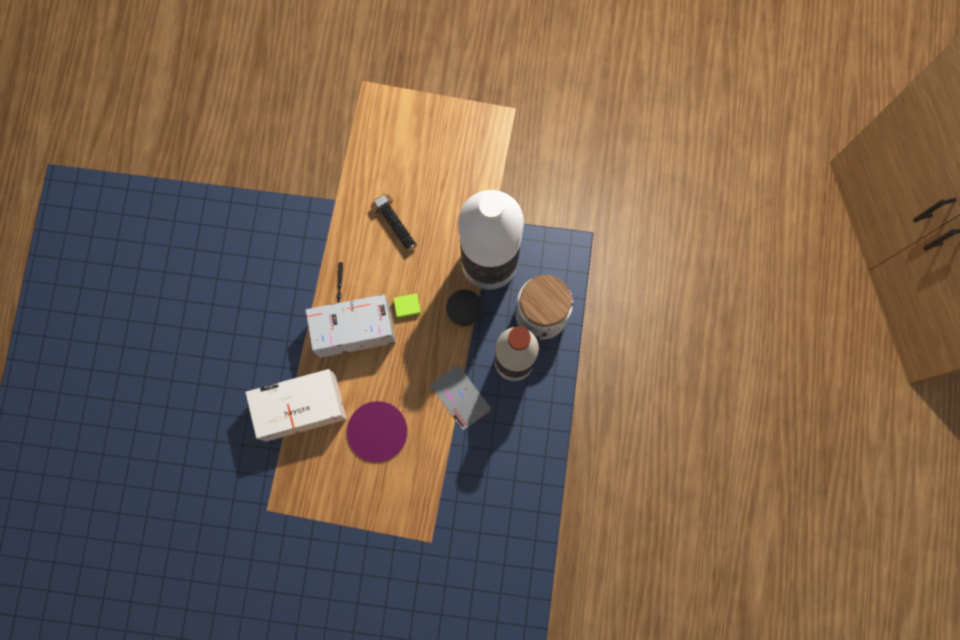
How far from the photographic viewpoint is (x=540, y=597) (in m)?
1.55

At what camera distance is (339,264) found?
162.9cm

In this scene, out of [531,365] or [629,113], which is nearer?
[531,365]

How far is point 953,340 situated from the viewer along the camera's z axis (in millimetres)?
2148

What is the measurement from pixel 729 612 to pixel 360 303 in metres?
1.26

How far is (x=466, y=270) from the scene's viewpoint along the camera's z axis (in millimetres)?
1579

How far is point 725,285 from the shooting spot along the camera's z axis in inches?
96.71

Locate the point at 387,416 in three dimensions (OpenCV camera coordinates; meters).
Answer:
(-0.141, 0.147, 1.590)

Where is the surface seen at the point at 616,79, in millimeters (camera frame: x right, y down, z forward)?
(332, -586, 2548)

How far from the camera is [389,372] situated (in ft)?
5.27

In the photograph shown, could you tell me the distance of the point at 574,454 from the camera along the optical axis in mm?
2388

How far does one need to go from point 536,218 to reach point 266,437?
44.35 inches

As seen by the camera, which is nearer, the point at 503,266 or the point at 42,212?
the point at 503,266

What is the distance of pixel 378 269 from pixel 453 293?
0.437ft

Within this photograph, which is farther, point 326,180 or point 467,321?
point 326,180

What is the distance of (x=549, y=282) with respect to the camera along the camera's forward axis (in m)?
1.51

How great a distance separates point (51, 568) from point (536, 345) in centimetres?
79.5
